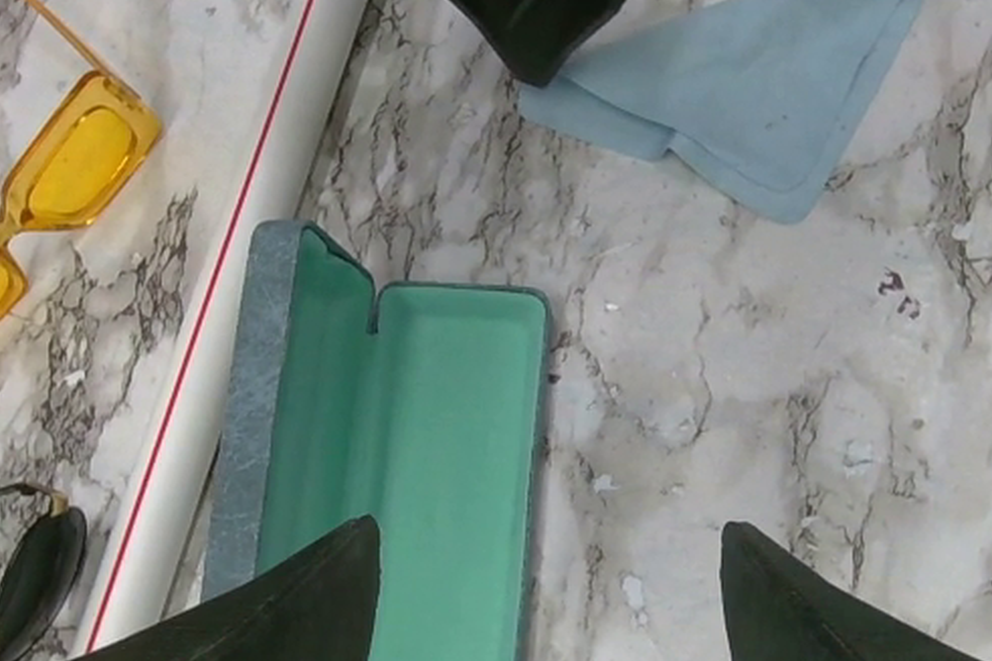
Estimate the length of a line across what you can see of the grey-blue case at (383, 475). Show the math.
Actual span ≈ 10.9 cm
Opposite edges: (218, 457), (537, 493)
Apparent span = √((537 - 218)² + (493 - 457)²) = 321 px
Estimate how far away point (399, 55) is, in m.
0.328
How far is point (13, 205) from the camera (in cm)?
29.4
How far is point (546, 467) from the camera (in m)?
0.303
